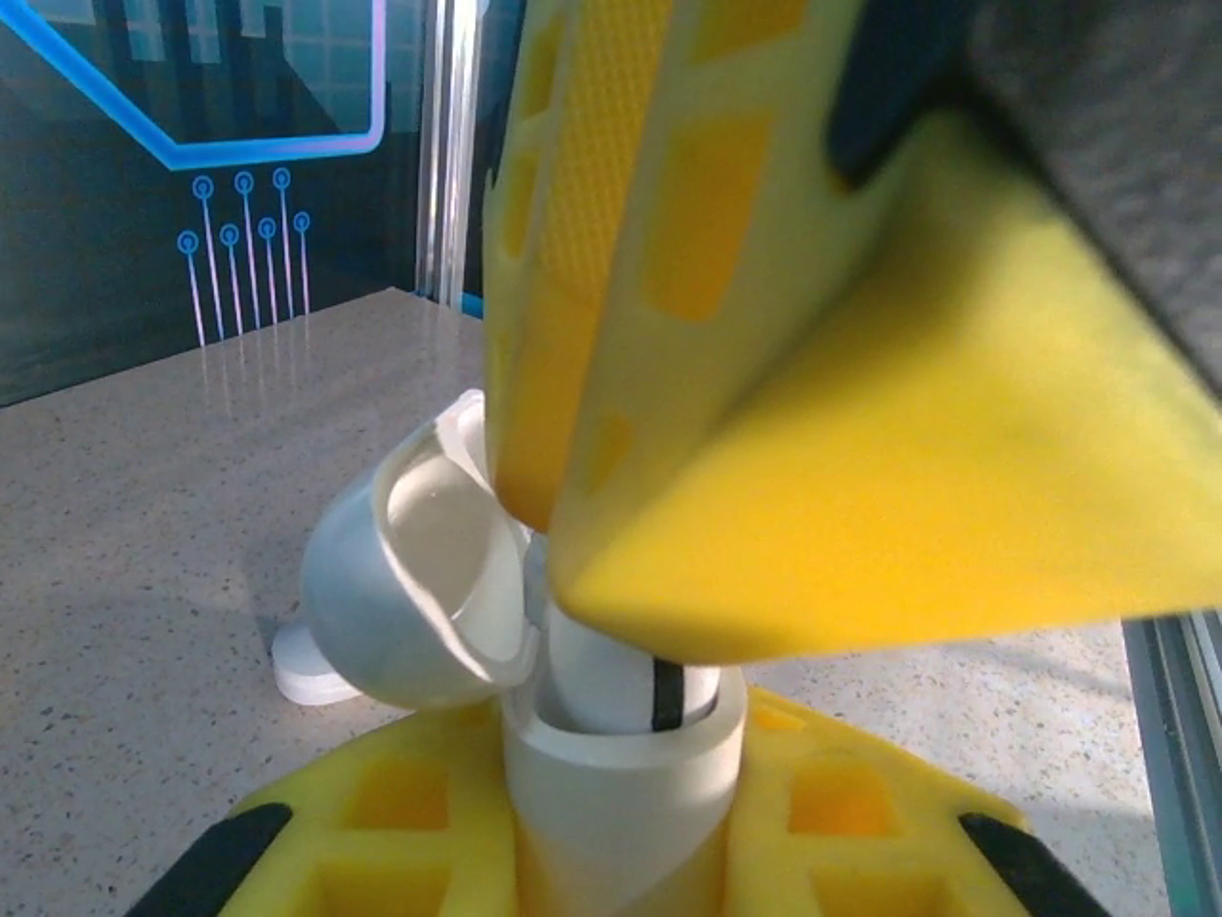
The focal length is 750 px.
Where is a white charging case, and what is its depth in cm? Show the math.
Location: (621, 774)
Edges: (505, 742), (724, 816)
Apparent span = √((724 − 505)² + (816 − 742)²) = 231 px
True span ≈ 1.8 cm
Distance from the camera = focal length × true span / apparent span = 750 × 1.8 / 231 = 5.8 cm
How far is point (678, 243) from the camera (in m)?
0.04
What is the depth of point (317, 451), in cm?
50.6
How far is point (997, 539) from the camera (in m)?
0.04
